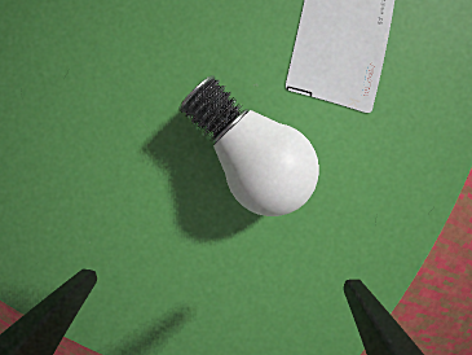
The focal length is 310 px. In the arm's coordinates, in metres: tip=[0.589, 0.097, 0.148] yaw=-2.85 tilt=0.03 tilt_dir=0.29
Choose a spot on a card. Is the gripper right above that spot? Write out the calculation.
Card: at (342, 39)
Spot straight below the gripper: (233, 208)
Error right in the image ≈ 0.062 m
Error up in the image ≈ 0.106 m
Image right, in the arm's axes = (cos(yaw), sin(yaw)) = (cos(-2.85), sin(-2.85)) = (-0.958, -0.287)
Image up, in the arm's axes = (-sin(yaw), cos(yaw)) = (0.287, -0.958)
Move = error right · image right + error up · image up = 0.062 · (-0.958, -0.287) + 0.106 · (0.287, -0.958) = (-0.029, -0.119) m
Target = tip + move = (0.589, 0.097) + (-0.029, -0.119) = (0.560, -0.022) m
Distance to move = √((-0.029)² + (-0.119)²) = 0.122 m
Lined up (within 0.02 m)? 0.122 ≥ 0.02, so no
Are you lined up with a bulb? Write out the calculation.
Bulb: at (255, 152)
Spot straight below the gripper: (233, 208)
Error right in the image ≈ 0.013 m
Error up in the image ≈ 0.043 m
Image right, in the arm's axes = (cos(yaw), sin(yaw)) = (cos(-2.85), sin(-2.85)) = (-0.958, -0.287)
Image up, in the arm's axes = (-sin(yaw), cos(yaw)) = (0.287, -0.958)
Move = error right · image right + error up · image up = 0.013 · (-0.958, -0.287) + 0.043 · (0.287, -0.958) = (0.000, -0.045) m
Target = tip + move = (0.589, 0.097) + (0.000, -0.045) = (0.589, 0.052) m
Distance to move = √(0.000² + (-0.045)²) = 0.045 m
Lined up (within 0.02 m)? 0.045 ≥ 0.02, so no
